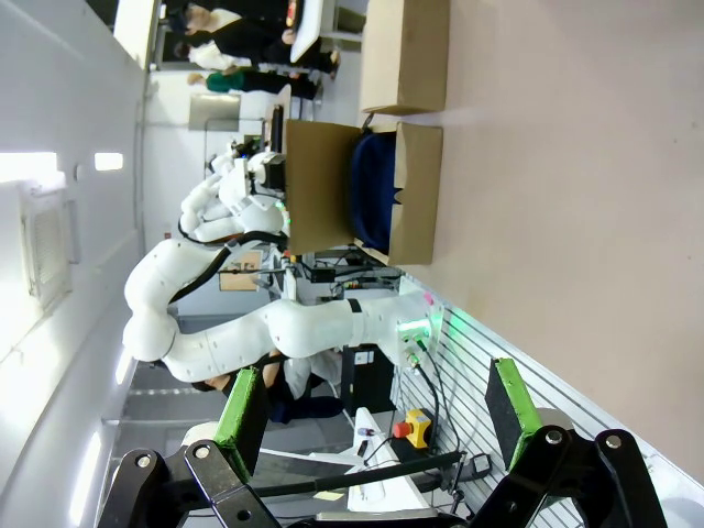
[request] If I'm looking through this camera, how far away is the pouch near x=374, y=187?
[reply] 72.0 centimeters
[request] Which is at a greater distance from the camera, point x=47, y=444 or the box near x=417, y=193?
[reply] point x=47, y=444
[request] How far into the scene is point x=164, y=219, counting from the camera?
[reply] 520.6 centimeters
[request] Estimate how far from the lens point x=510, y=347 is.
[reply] 70.8 centimeters
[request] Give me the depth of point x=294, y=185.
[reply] 74.4 centimeters
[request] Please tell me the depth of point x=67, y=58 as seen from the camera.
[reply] 235.4 centimeters
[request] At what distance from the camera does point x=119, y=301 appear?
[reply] 400.8 centimeters
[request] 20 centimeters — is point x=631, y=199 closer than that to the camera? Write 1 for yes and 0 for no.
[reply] 0
